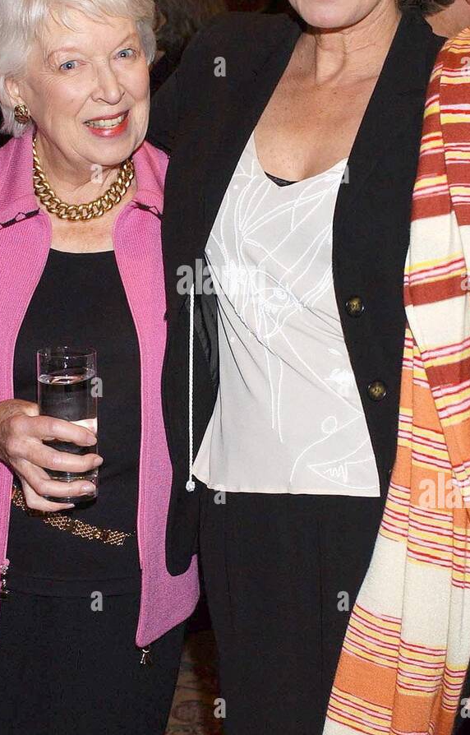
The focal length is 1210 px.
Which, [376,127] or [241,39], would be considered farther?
[241,39]

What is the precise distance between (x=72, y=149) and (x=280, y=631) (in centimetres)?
80

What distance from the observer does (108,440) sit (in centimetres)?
183

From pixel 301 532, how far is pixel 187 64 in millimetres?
838

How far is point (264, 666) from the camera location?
1.84 meters

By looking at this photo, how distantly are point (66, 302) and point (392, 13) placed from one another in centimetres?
65

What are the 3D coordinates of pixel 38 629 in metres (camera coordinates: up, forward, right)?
(-0.40, 1.87, -0.30)

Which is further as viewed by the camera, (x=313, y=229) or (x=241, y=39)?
(x=241, y=39)

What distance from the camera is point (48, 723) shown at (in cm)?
187

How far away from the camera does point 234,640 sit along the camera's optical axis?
188 cm

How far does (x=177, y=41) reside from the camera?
11.0 ft

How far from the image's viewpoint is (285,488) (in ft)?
5.72

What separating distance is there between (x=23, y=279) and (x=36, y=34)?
14.8 inches

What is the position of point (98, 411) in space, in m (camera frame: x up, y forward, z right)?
(-0.07, 1.82, -0.20)

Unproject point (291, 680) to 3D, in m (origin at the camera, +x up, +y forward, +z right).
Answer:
(-0.46, 1.82, 0.08)

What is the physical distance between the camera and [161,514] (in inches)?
74.0

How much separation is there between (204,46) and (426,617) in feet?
3.34

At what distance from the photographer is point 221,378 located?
184 centimetres

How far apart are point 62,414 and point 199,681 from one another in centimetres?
222

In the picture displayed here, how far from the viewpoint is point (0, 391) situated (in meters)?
1.82
